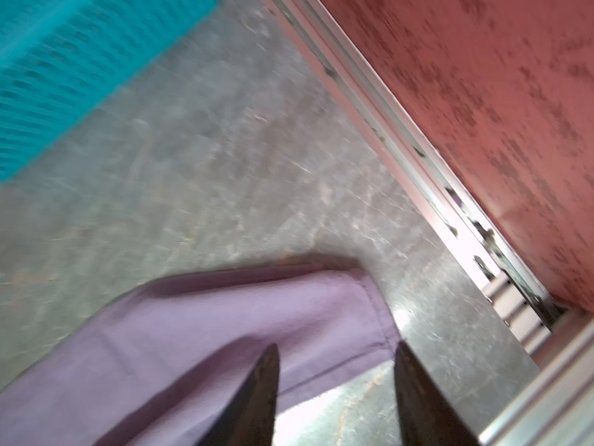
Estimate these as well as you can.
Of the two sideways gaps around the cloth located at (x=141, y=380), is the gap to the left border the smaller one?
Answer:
yes
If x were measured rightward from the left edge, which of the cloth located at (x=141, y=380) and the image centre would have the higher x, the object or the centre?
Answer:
the centre
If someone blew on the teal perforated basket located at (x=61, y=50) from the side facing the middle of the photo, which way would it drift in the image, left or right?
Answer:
left
